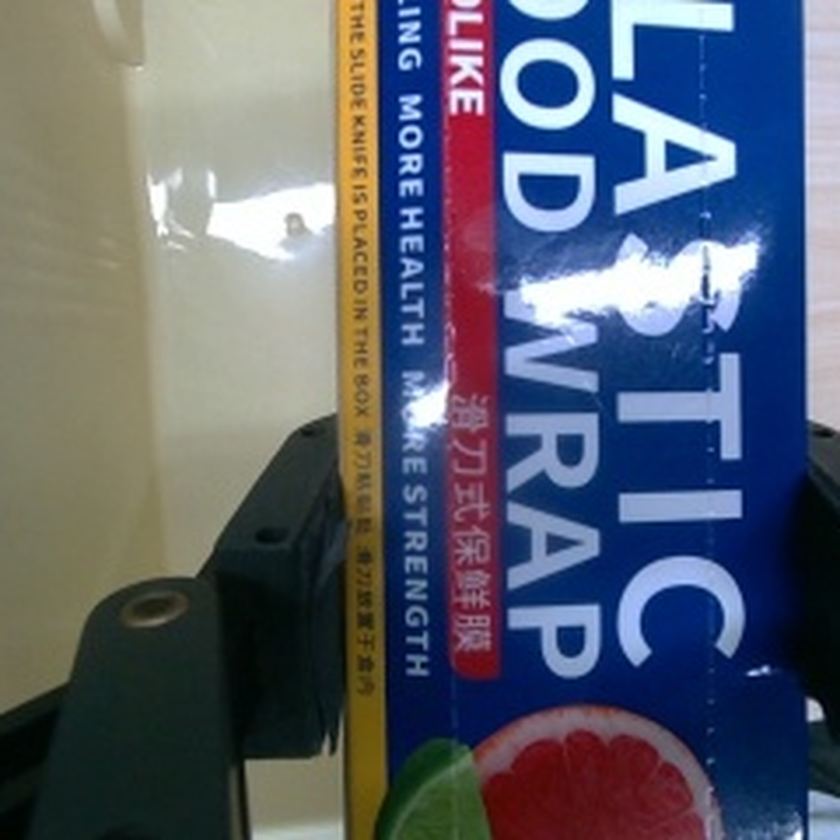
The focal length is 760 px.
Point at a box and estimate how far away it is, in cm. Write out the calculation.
Position in the image: (572, 379)
Edges: (341, 418), (803, 418)
Size in pixels = 803 − 341 = 462 px
True size ≈ 5.3 cm
Distance = focal length × true size ÷ size in pixels = 760 × 5.3 ÷ 462 = 8.7 cm
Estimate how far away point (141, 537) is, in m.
0.320
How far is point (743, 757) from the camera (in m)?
0.086
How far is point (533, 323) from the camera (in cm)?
8.4
